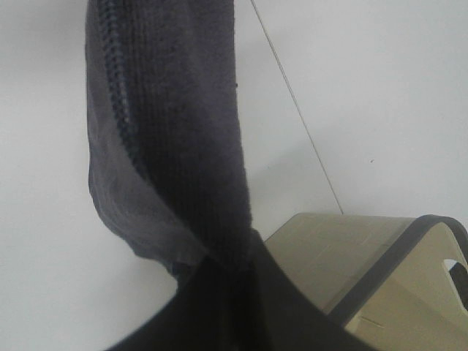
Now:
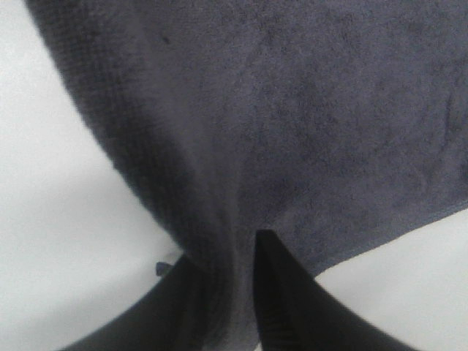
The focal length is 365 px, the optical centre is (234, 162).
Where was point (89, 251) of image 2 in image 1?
out of view
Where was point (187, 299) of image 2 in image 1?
on the gripper
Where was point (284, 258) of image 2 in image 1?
on the gripper
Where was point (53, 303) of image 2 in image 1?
out of view
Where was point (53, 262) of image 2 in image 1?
out of view
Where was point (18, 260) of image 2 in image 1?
out of view
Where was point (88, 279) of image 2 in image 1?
out of view
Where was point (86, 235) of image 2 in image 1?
out of view
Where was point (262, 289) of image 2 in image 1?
on the gripper
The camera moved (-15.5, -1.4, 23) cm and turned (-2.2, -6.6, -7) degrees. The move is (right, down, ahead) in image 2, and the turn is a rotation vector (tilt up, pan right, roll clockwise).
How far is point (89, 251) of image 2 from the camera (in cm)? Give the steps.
Match in image 1: out of view, so can't triangulate
Depth ≈ 14.9 cm
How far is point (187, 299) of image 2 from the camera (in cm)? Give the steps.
Match in image 1: it moves with the camera, so can't triangulate
Depth ≈ 7.8 cm
